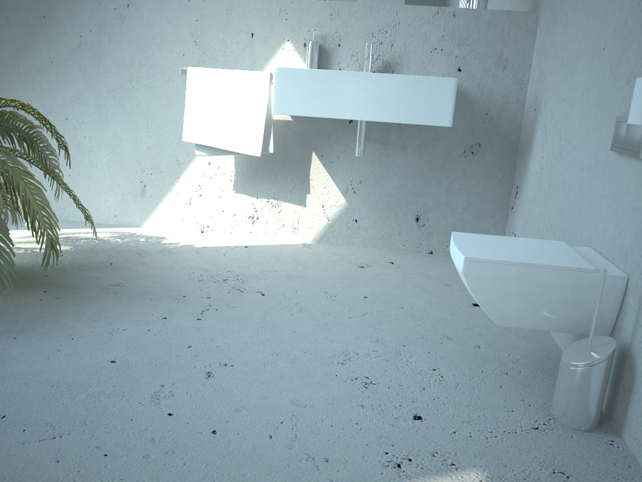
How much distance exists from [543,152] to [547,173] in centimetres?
12

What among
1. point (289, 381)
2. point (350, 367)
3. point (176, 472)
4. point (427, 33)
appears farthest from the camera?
point (427, 33)

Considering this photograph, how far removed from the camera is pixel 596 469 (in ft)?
4.27

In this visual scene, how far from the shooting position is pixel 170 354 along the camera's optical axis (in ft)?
5.59

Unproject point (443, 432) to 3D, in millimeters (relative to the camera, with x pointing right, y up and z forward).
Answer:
(309, -483, 1402)

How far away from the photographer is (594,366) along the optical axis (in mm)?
1401

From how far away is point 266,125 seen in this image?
2.72 m

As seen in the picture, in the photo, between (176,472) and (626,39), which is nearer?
(176,472)

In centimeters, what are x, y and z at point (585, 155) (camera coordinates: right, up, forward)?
(89, 29, 187)

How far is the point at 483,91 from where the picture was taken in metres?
2.73

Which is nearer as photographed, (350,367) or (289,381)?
(289,381)

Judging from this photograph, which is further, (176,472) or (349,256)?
(349,256)

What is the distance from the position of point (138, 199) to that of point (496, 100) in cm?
196

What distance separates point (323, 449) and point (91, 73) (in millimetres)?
2443

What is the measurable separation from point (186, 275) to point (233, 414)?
42.5 inches

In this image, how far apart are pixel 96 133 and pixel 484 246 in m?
2.26

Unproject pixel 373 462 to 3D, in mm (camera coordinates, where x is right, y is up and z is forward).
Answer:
(121, -506, 1270)

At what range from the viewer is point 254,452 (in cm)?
128

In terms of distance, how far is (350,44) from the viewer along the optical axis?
2746 millimetres

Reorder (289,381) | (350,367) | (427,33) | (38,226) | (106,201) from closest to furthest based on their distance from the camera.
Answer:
(289,381), (350,367), (38,226), (427,33), (106,201)

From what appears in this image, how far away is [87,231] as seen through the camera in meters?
2.97

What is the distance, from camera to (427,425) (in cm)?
143

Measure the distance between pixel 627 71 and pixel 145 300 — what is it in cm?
177
